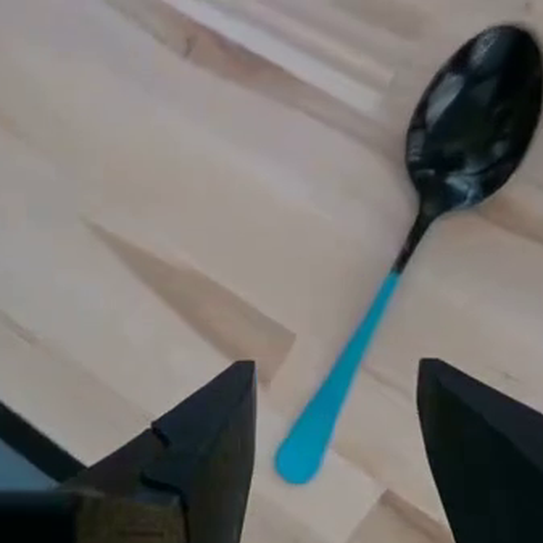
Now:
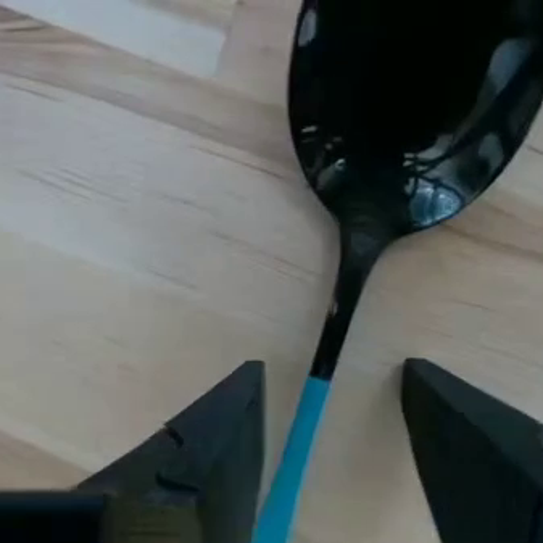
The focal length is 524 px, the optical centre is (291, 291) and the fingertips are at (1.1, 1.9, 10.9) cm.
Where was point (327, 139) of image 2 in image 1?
[422, 155]
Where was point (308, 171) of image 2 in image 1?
[410, 169]
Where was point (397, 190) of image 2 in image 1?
[450, 186]
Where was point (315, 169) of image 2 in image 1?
[413, 169]
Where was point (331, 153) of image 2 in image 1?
[423, 163]
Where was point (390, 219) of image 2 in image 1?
[446, 200]
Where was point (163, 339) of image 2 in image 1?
[317, 245]
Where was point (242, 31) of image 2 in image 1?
[391, 96]
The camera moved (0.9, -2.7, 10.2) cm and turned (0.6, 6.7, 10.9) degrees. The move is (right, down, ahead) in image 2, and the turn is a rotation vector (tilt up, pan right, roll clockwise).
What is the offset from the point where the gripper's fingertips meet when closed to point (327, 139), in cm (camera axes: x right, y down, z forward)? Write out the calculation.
Same point in image 1: (422, 155)
Lens distortion: small
Corrected for the turn = (422, 155) rotated by (-0.6, -6.7, -10.9) degrees = (332, 147)
Parallax in y = 147 - 139 = 8 px, too small to triangulate
Depth by eye ≈ 9.0 cm
Right of the camera = (x - centre x) * depth / focal length = (327 - 291) * 9.0 / 524 = 0.6 cm
Down from the camera = (y - centre y) * depth / focal length = (139 - 291) * 9.0 / 524 = -2.6 cm
Offset = (right, down, depth) - fingertips = (0.6, -2.6, 9.0) - (1.1, 1.9, 10.9) = (-0.5, -4.5, -1.9) cm
Between the fingers? no
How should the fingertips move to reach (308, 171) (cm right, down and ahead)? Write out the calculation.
Same point in image 1: (410, 169)
Lens distortion: small
Corrected for the turn = (410, 169) rotated by (-0.6, -6.7, -10.9) degrees = (323, 163)
Parallax in x = 323 - 308 = 15 px
Pixels from centre = 323 - 291 = 32 px
Depth = (focal length * move right - pixels from centre * move ahead) / parallax = (524 * 0.9 - 32 * 10.2) / 15 = (471.6 - 326.4) / 15 = 145.2 / 15 = 9.7 cm
Right of the camera = (x - centre x) * depth / focal length = (308 - 291) * 9.7 / 524 = 0.3 cm
Down from the camera = (y - centre y) * depth / focal length = (171 - 291) * 9.7 / 524 = -2.2 cm
Offset = (right, down, depth) - fingertips = (0.3, -2.2, 9.7) - (1.1, 1.9, 10.9) = (-0.8, -4.1, -1.2) cm
Between the fingers? no
